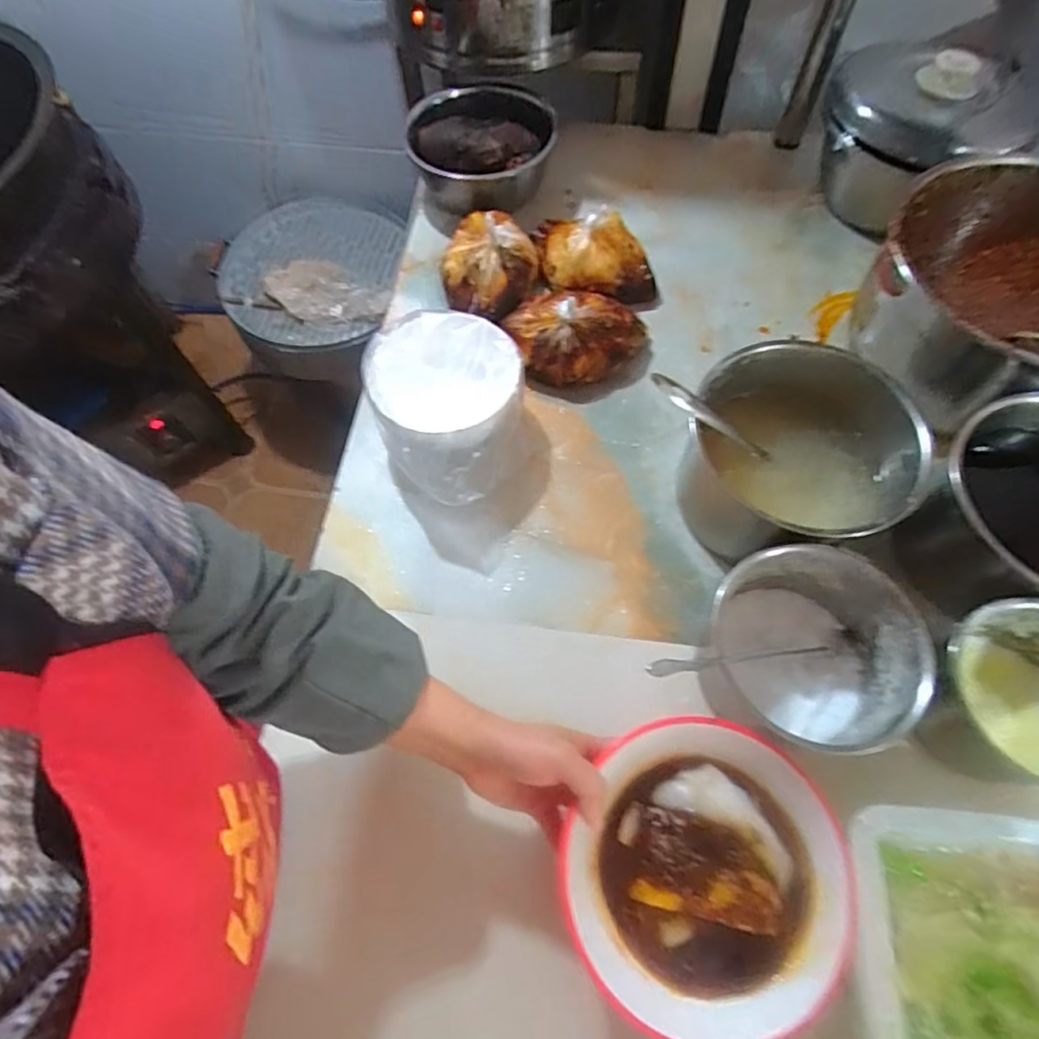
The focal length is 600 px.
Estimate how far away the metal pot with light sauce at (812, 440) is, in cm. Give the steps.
Endpoints: (679, 465), (934, 463)
Actual size ≈ 24.7 cm
Size in the image = √((934 - 679)² + (465 - 463)²) = 255 px
Depth = focal length · actual size / size in the image = 600 · 24.7 / 255 = 58.1 cm
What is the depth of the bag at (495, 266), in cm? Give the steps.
Endpoints: (493, 211), (494, 322)
Actual size ≈ 13.9 cm
Size in the image = √((494 - 493)² + (322 - 211)²) = 111 px
Depth = focal length · actual size / size in the image = 600 · 13.9 / 111 = 75.1 cm
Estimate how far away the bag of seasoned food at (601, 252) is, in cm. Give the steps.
Endpoints: (539, 266), (651, 266)
Actual size ≈ 13.9 cm
Size in the image = 651 - 539 = 112 px
Depth = focal length · actual size / size in the image = 600 · 13.9 / 112 = 74.5 cm
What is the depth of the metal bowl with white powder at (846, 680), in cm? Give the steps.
Endpoints: (706, 649), (935, 649)
Actual size ≈ 19.5 cm
Size in the image = 935 - 706 = 229 px
Depth = focal length · actual size / size in the image = 600 · 19.5 / 229 = 51.1 cm
